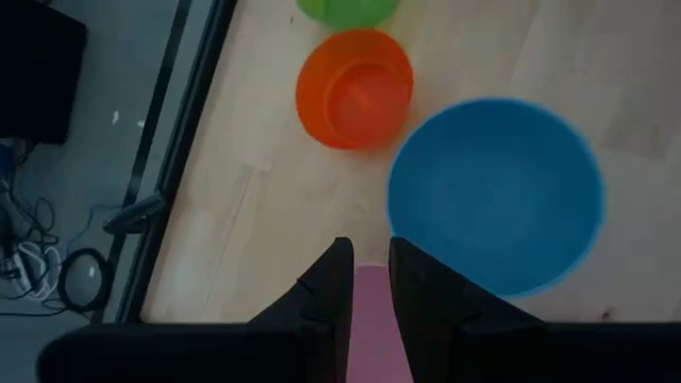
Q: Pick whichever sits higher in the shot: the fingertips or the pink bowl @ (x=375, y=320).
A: the fingertips
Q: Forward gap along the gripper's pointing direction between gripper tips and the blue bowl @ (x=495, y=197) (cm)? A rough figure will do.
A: 19
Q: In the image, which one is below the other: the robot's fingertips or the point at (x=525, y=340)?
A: the point at (x=525, y=340)
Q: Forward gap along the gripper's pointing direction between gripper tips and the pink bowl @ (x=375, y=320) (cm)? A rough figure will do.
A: 17
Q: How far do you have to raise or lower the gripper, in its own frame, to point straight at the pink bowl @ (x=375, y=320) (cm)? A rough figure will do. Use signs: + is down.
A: 17
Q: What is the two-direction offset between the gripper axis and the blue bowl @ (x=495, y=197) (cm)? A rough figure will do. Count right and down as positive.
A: 12, 5
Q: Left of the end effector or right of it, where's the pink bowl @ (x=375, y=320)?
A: right
